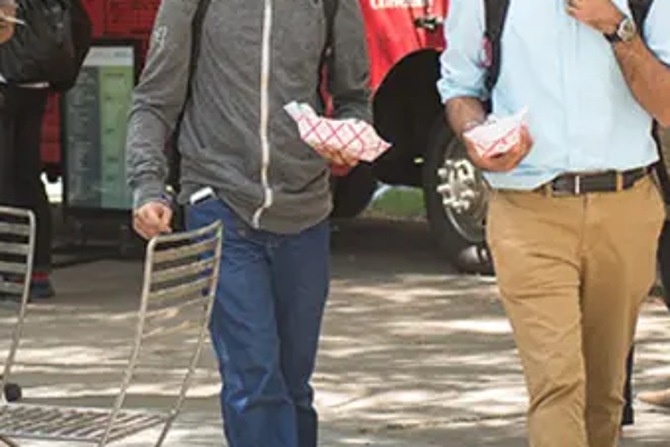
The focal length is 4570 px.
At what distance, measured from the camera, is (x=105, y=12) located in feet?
73.0

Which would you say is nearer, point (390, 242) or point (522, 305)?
point (522, 305)

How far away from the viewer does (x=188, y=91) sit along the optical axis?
1104 centimetres

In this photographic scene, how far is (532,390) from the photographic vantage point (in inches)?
416

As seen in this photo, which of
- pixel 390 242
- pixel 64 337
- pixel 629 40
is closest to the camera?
pixel 629 40

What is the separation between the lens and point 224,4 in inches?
434

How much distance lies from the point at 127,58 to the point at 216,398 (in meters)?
5.98

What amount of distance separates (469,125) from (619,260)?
1.56 ft

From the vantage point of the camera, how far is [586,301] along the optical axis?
426 inches

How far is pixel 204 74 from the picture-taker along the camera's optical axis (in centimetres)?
1099

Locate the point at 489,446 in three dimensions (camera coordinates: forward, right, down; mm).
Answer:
(14440, 487, 702)

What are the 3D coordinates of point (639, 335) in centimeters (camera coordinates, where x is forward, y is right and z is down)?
(1810, 121, 44)

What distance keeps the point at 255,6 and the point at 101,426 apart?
117 cm

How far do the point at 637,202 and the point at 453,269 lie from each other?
10810mm

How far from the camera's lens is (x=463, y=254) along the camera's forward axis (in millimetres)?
21145

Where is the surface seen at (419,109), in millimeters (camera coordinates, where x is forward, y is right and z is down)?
(21393, 398, -532)

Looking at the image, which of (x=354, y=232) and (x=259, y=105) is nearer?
(x=259, y=105)

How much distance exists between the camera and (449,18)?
10940 millimetres

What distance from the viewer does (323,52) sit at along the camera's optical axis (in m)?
11.1

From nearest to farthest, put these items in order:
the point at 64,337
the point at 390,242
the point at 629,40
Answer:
the point at 629,40, the point at 64,337, the point at 390,242

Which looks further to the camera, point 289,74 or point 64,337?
point 64,337

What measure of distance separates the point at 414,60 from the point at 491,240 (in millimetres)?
10197

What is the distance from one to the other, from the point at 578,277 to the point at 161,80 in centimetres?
113
